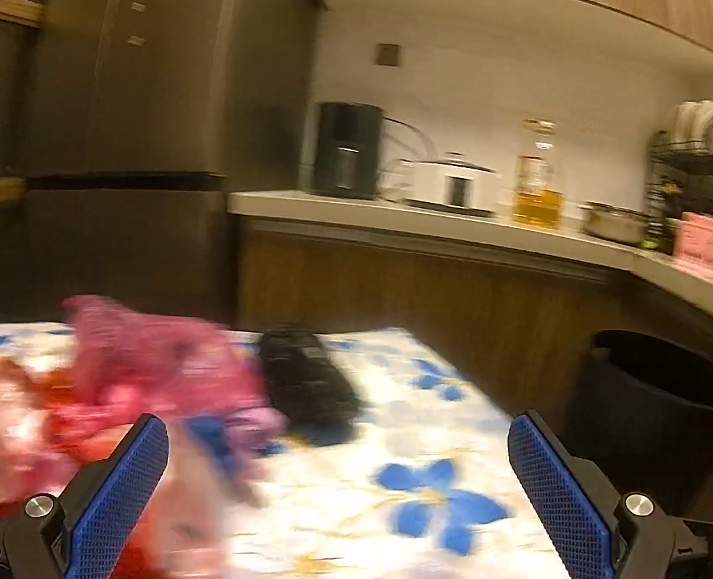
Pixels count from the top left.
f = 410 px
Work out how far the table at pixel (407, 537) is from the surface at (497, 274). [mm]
784 mm
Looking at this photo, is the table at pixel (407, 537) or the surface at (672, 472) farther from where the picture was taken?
the surface at (672, 472)
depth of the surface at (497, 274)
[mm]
927 mm
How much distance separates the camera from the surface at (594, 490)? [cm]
7.1 cm
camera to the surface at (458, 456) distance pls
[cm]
32.5 cm
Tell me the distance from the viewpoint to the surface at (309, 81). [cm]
138.6 cm
